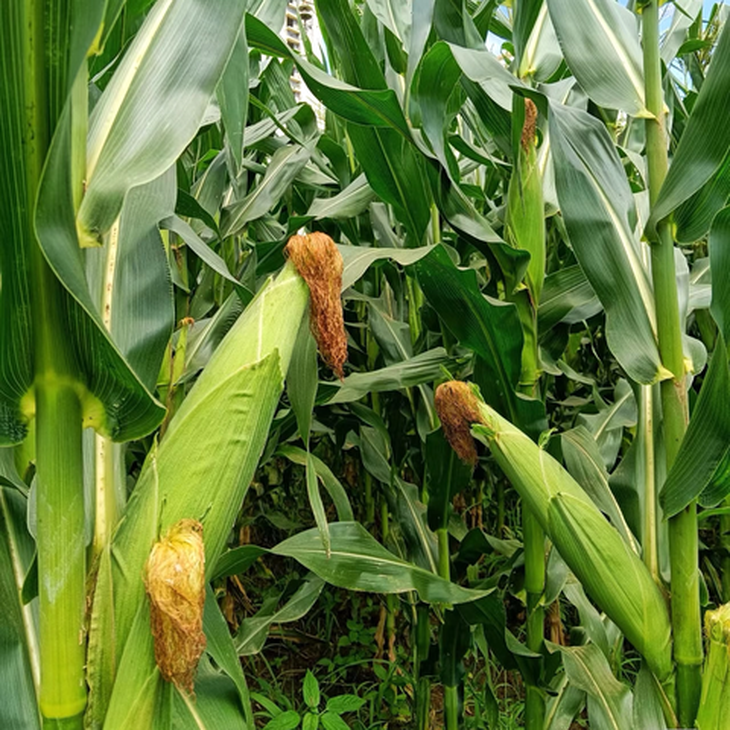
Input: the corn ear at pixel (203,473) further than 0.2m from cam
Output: Yes
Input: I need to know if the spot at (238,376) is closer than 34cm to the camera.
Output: No
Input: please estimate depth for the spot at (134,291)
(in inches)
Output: Roughly 24in
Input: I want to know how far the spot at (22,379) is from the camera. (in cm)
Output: Roughly 51cm
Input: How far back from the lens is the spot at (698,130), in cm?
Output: Roughly 68cm
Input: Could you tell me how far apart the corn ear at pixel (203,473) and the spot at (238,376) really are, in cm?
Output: Roughly 6cm
